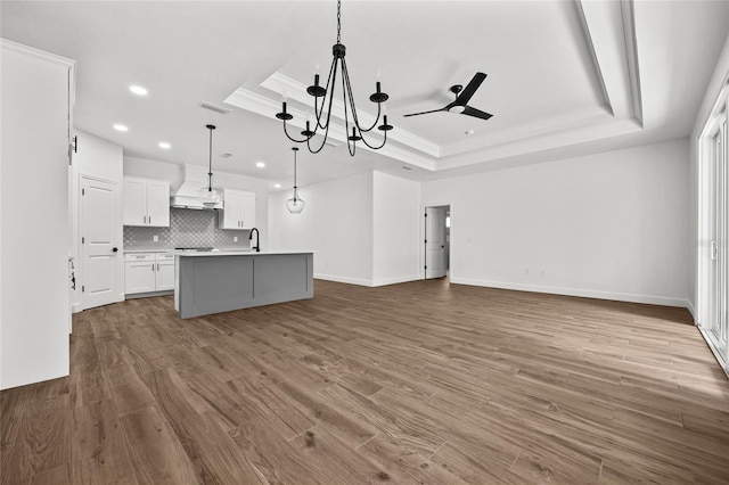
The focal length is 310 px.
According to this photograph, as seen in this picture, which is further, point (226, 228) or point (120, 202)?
point (226, 228)

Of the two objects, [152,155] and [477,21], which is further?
[152,155]

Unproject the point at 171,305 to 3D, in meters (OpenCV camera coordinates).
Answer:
(-3.27, 1.07, 5.24)

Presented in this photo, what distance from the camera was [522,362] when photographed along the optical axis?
2.77 metres

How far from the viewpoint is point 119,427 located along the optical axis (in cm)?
181

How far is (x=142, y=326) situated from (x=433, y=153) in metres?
5.84

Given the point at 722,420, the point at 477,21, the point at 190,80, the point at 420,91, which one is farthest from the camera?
the point at 420,91

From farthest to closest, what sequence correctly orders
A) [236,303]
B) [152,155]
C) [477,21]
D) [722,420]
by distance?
[152,155], [236,303], [477,21], [722,420]

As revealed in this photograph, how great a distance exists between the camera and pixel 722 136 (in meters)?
3.29

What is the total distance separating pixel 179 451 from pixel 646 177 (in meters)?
7.31

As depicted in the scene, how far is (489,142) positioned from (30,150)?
625 centimetres

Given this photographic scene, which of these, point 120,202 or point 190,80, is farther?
point 120,202

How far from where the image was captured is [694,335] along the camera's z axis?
3.59 meters

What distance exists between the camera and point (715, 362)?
2.77m

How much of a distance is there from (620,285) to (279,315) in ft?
19.7

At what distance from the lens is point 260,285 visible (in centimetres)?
519

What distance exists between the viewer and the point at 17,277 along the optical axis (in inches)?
94.0

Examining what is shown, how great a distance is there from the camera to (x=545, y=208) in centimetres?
647

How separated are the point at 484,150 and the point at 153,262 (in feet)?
22.7

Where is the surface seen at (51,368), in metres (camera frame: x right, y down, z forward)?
(-2.52, 1.01, 2.49)

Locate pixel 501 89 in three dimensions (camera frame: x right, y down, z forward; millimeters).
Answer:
(1791, -1999, 4035)

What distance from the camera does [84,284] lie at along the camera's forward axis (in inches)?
193

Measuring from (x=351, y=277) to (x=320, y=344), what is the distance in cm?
469
